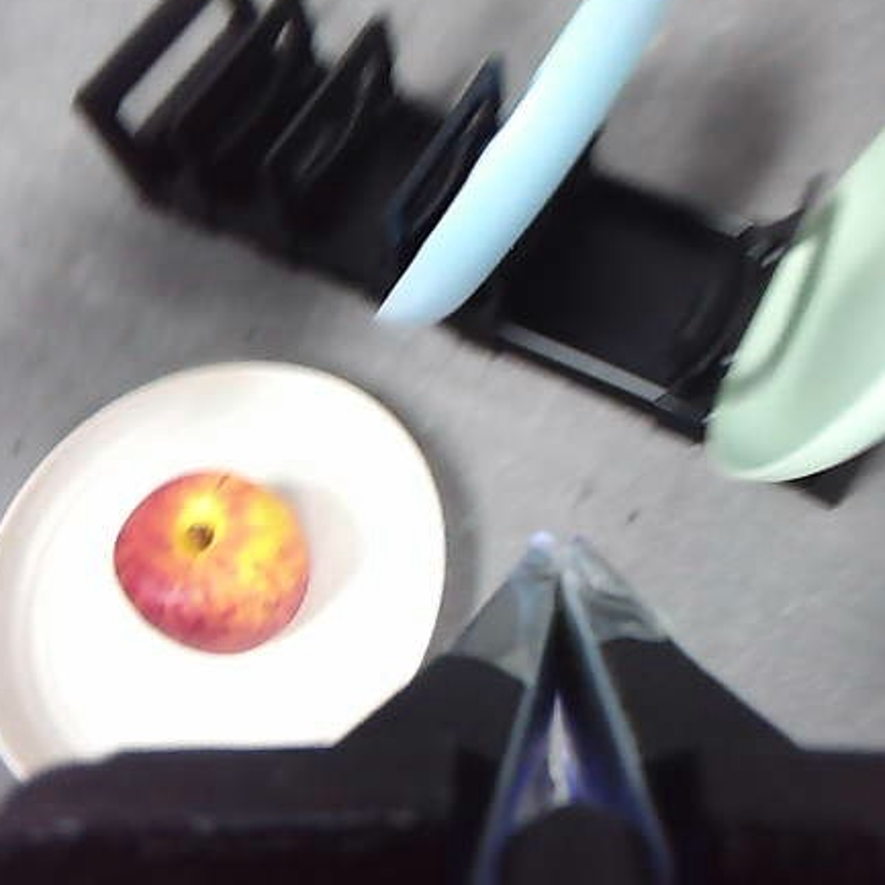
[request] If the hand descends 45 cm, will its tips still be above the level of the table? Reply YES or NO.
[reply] NO
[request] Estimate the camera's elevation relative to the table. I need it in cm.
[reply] 40.8 cm
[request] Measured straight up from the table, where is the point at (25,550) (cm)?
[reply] 1.9 cm
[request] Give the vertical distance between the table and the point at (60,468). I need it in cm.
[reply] 2.4 cm
